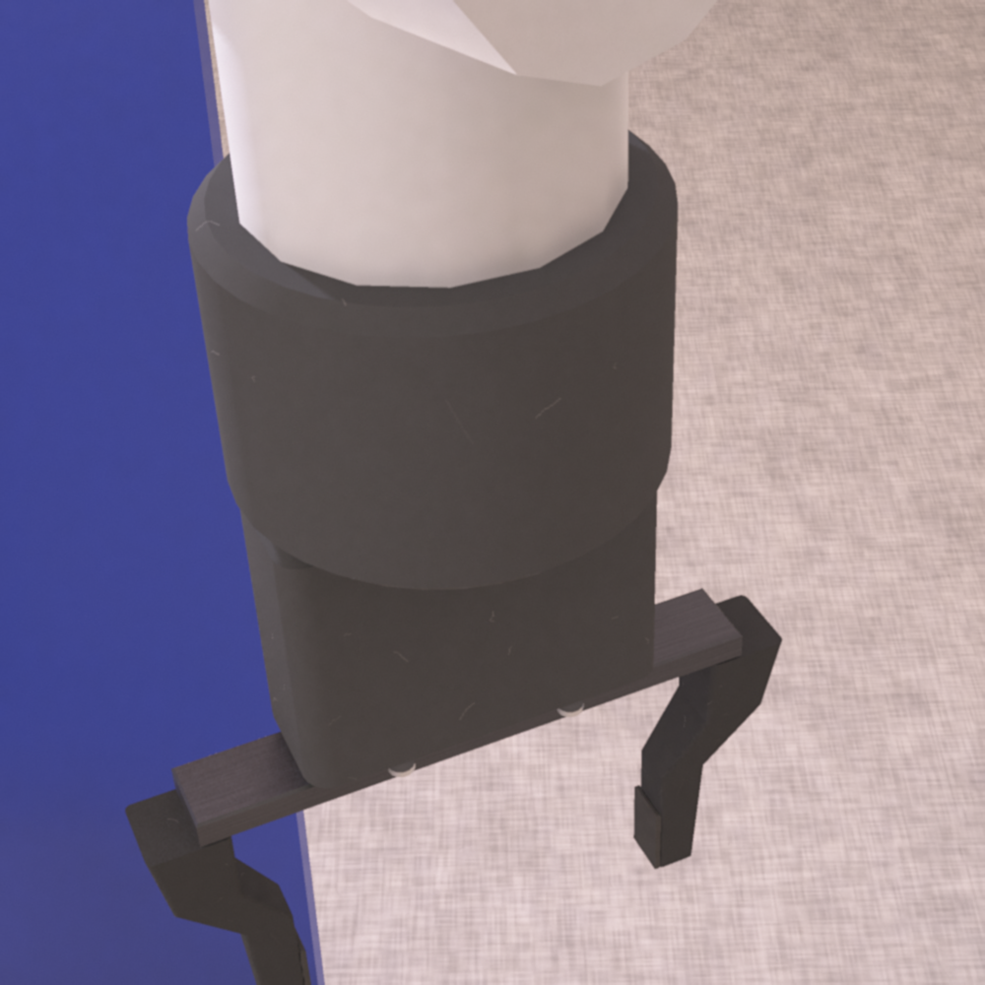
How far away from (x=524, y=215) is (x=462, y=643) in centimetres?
9.3

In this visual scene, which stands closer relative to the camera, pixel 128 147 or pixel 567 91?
pixel 567 91

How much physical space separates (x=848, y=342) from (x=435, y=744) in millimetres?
2310

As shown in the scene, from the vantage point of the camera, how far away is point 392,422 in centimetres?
26.1

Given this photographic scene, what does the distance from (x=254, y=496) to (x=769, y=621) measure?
188.5cm

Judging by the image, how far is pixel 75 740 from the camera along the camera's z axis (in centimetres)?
75.0

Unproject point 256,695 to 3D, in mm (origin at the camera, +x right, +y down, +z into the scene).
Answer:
(-94, 81, 735)

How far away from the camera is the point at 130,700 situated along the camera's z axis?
0.736m

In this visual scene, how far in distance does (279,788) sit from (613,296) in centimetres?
12.1

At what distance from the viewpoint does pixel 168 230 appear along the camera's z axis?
0.601m

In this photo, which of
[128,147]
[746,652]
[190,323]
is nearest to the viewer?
[746,652]

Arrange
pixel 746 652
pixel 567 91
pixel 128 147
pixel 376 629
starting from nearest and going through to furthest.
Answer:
1. pixel 567 91
2. pixel 376 629
3. pixel 746 652
4. pixel 128 147

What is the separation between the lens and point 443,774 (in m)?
1.957

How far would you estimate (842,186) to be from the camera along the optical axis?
9.534ft

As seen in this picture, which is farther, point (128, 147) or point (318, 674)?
point (128, 147)

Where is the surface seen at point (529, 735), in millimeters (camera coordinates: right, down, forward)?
(40, 262, 1999)

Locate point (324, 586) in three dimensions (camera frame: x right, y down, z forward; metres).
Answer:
(-0.027, 0.015, 0.298)

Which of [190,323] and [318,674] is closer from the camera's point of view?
[318,674]

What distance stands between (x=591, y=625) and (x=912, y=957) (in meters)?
1.542

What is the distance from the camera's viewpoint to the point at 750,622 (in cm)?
36.9

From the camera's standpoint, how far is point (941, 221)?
2819mm

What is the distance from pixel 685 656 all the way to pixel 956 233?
2.559 metres

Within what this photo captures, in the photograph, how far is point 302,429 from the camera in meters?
0.268
